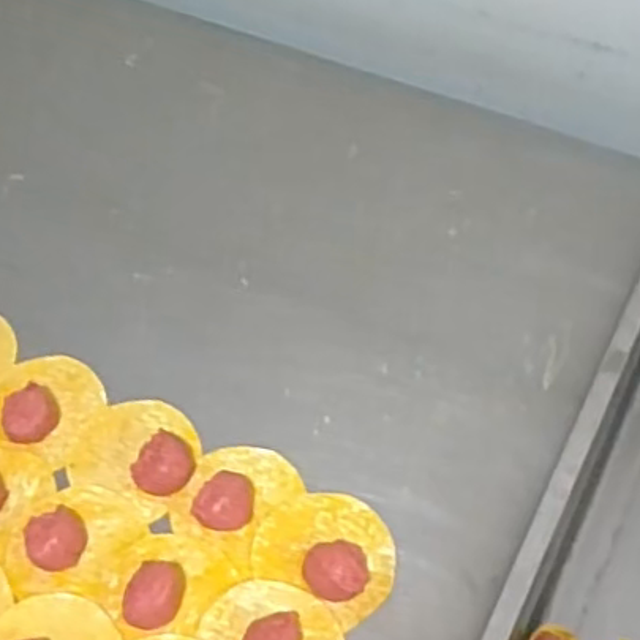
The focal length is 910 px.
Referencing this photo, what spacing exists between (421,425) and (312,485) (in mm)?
82

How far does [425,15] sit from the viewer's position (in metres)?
0.755

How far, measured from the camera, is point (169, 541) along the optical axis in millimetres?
531

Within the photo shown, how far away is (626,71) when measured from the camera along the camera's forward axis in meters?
0.718

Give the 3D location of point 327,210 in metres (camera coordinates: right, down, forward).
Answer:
(0.005, -0.081, 0.685)

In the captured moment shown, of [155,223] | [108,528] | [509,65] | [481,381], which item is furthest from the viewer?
[509,65]

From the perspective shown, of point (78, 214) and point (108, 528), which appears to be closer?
point (108, 528)

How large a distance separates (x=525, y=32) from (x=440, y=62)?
0.228ft

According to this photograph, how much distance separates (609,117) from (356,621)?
1.477 feet

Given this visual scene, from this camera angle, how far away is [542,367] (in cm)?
60.7

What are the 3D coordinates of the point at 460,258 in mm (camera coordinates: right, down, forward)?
(99, -43, 654)

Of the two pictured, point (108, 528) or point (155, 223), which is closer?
point (108, 528)

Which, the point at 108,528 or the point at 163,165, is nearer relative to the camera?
the point at 108,528

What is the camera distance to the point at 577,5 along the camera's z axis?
712 mm

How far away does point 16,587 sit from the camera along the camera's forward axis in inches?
20.23

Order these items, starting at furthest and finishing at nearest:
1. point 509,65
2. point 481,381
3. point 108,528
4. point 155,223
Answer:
point 509,65, point 155,223, point 481,381, point 108,528

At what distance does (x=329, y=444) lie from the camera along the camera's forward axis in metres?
0.572

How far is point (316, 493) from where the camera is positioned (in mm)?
553

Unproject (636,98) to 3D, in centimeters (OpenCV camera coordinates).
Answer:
(24.1, -16.8, 72.2)

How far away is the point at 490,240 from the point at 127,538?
1.074 feet

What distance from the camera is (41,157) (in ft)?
2.329

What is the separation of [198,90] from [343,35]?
0.132 metres

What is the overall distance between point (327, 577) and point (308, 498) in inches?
2.26
